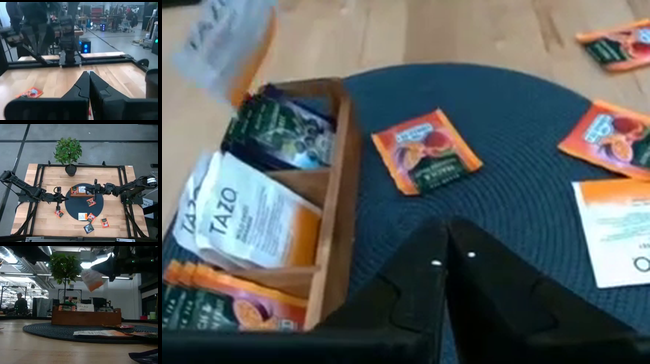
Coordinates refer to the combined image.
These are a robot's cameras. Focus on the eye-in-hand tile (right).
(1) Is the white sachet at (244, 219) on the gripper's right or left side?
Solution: left
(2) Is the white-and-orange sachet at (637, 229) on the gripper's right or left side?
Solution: right
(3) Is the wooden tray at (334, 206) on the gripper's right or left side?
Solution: left
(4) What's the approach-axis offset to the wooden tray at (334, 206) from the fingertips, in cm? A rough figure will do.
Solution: 18
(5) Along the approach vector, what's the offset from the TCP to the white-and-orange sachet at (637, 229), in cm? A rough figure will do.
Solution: 18
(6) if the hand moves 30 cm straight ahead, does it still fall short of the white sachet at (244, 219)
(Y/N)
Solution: N
